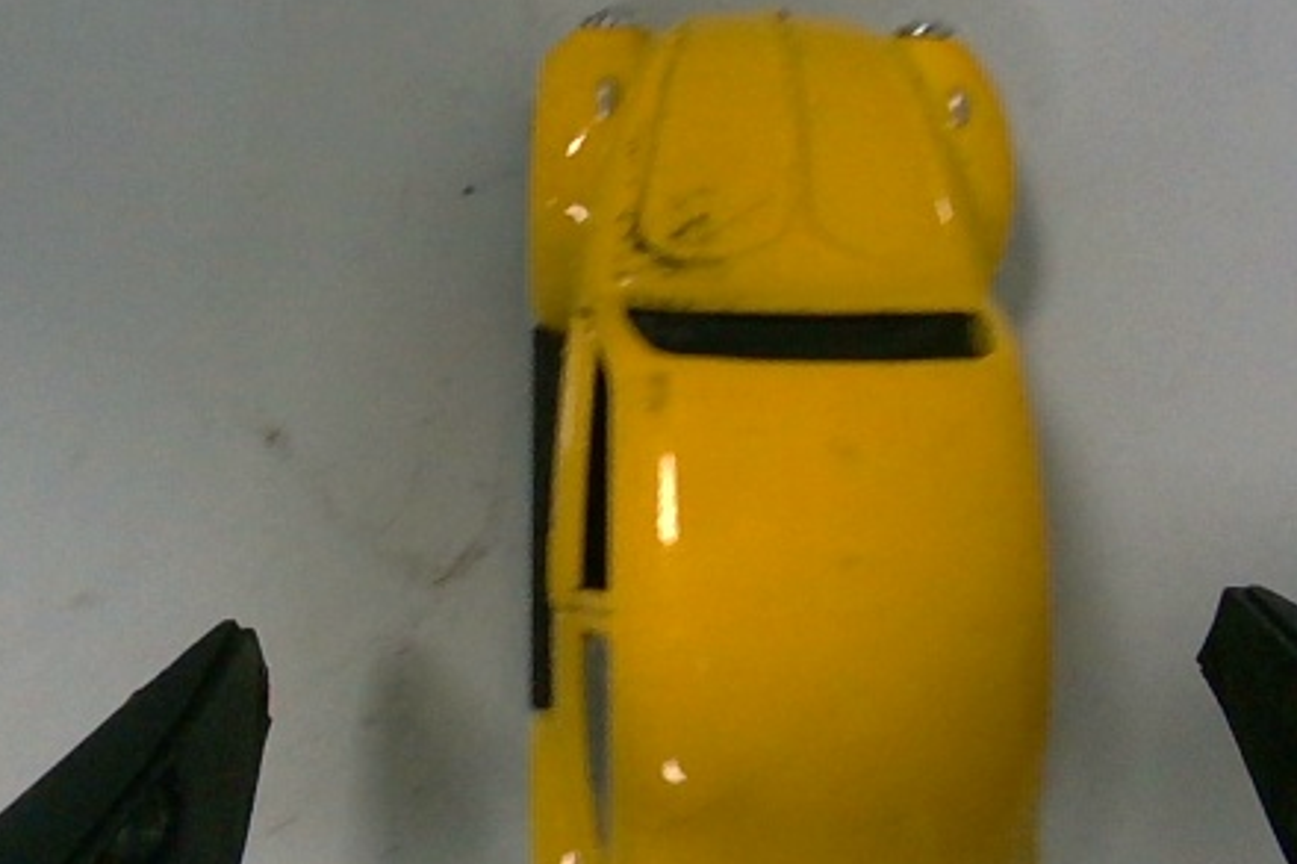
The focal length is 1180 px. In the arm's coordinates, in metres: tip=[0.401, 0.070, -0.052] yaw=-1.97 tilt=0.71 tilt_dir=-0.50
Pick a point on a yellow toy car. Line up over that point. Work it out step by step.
Yellow toy car: at (785, 564)
Where the gripper would land: (685, 631)
Offset right in the image ≈ 0.004 m
Offset up in the image ≈ 0.006 m
Image right, in the arm's axes = (cos(yaw), sin(yaw)) = (cos(-1.97), sin(-1.97)) = (-0.389, -0.921)
Image up, in the arm's axes = (-sin(yaw), cos(yaw)) = (0.921, -0.389)
Move = offset right × image right + offset up × image up = 0.004 × (-0.389, -0.921) + 0.006 × (0.921, -0.389) = (0.004, -0.006) m
New position = tip + move = (0.401, 0.070) + (0.004, -0.006) = (0.405, 0.064) m
Length of the move = √(0.004² + (-0.006)²) = 0.007 m
Lined up already (within 0.02 m)? 0.007 < 0.02, so yes
